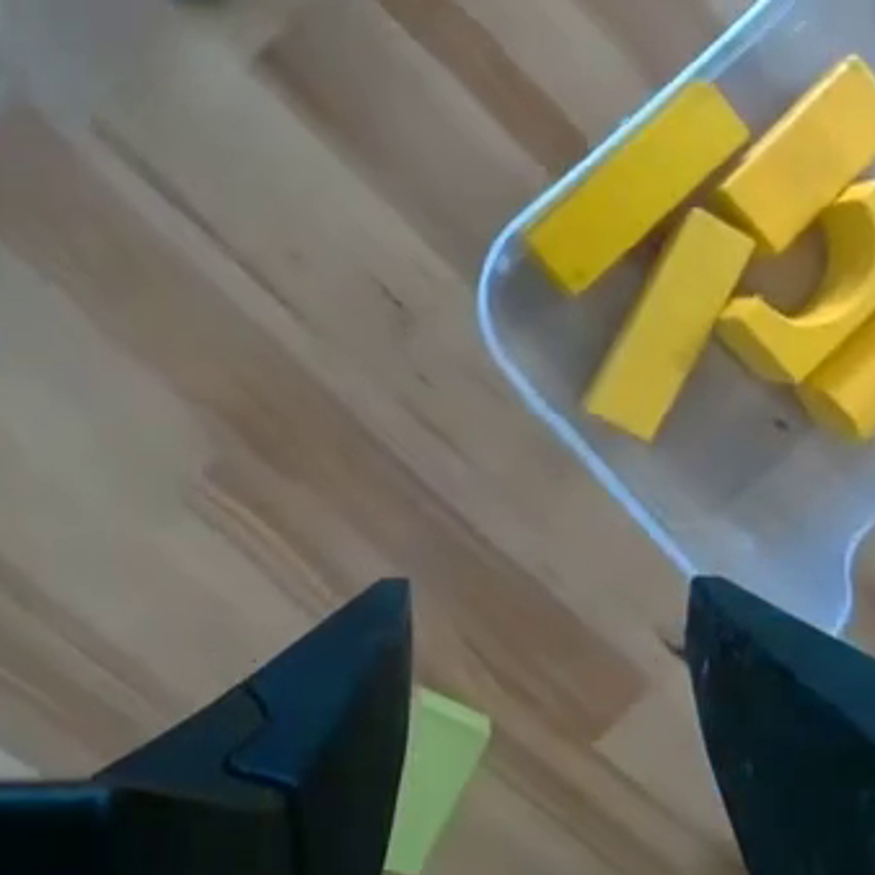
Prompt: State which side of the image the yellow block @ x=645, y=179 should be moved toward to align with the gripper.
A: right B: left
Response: B

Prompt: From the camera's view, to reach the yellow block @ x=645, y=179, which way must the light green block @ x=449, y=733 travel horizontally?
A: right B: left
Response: A

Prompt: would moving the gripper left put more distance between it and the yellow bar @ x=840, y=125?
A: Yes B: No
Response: A

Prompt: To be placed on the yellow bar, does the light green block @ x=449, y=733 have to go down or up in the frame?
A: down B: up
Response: B

